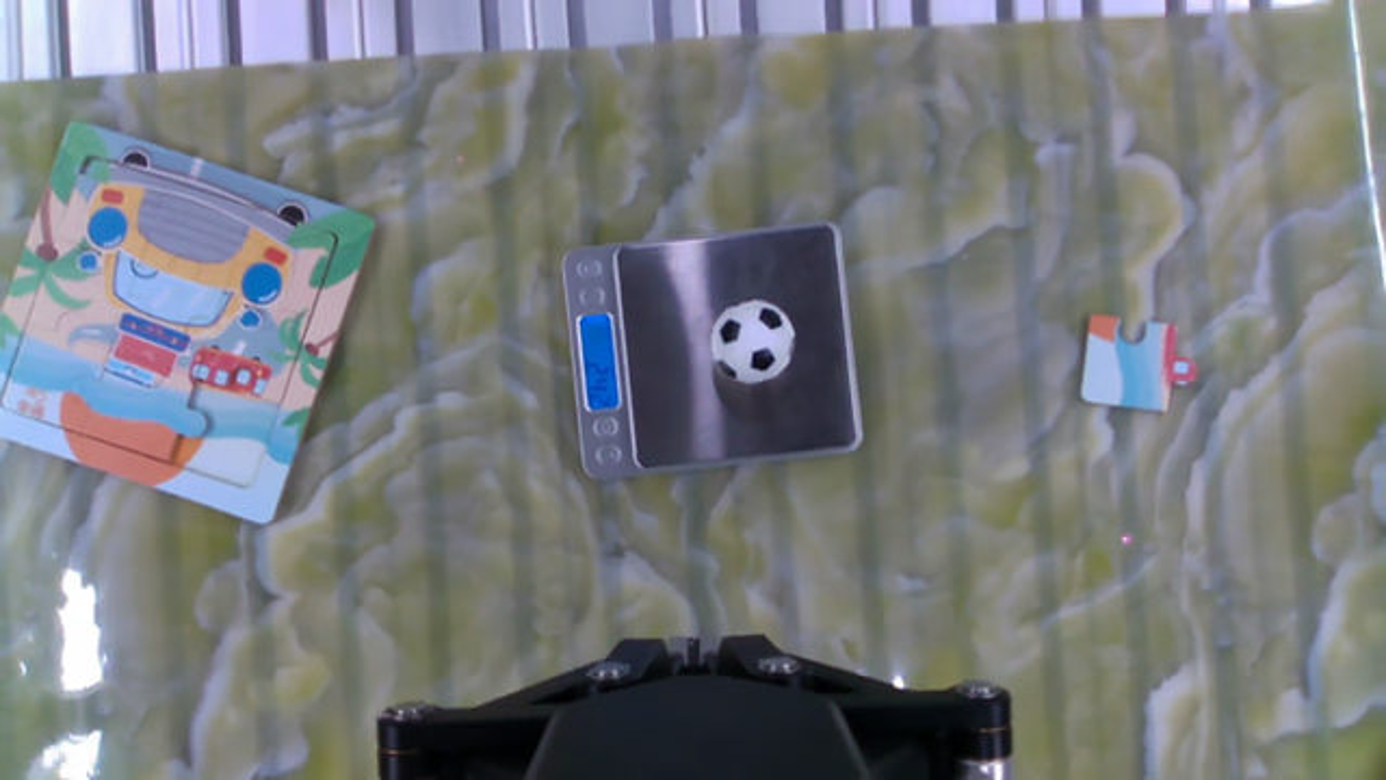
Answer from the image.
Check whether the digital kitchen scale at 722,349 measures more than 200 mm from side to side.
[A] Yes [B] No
[B]
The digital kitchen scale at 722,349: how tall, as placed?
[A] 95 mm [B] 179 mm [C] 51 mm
[C]
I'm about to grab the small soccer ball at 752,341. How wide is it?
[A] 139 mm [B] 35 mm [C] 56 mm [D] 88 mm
[B]
